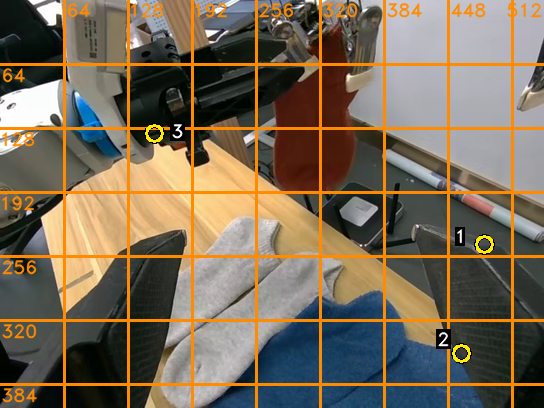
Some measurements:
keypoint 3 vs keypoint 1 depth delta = 131 mm
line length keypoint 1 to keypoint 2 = 27 mm
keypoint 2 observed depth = 80 mm
